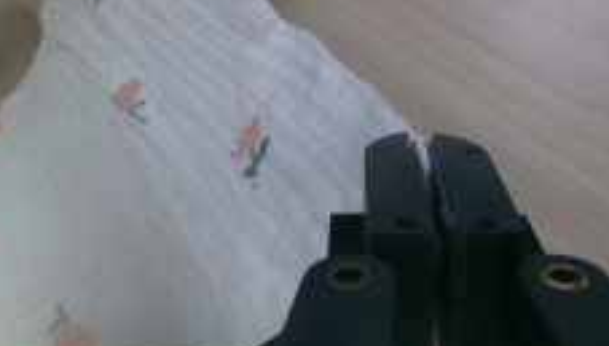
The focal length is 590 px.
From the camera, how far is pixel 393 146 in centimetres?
10.0

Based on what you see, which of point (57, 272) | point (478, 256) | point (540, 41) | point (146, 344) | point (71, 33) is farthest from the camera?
point (71, 33)

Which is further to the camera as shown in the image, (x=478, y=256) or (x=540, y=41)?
(x=540, y=41)

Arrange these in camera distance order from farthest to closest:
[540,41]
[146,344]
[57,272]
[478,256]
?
[540,41], [57,272], [146,344], [478,256]

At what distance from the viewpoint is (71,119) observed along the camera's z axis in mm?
270

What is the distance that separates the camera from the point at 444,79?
0.245 metres

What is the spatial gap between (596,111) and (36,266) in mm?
216

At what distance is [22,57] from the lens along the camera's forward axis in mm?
346

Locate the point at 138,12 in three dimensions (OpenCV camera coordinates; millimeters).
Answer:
(-68, -67, 249)

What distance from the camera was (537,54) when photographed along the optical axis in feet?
0.785

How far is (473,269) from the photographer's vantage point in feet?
0.245

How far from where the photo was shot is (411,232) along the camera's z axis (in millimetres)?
75

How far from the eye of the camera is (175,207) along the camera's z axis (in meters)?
0.206

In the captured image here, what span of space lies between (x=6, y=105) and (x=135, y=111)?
0.333 feet

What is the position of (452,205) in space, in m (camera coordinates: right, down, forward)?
(0.021, 0.005, 0.082)

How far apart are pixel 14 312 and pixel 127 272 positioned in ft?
0.138

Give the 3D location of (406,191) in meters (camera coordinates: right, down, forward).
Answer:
(0.015, 0.003, 0.085)

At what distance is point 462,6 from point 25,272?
0.217 metres

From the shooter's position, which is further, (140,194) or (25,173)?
(25,173)

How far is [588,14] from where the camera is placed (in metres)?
0.245

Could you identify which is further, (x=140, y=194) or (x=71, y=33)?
(x=71, y=33)

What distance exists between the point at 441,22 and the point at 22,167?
19.8cm
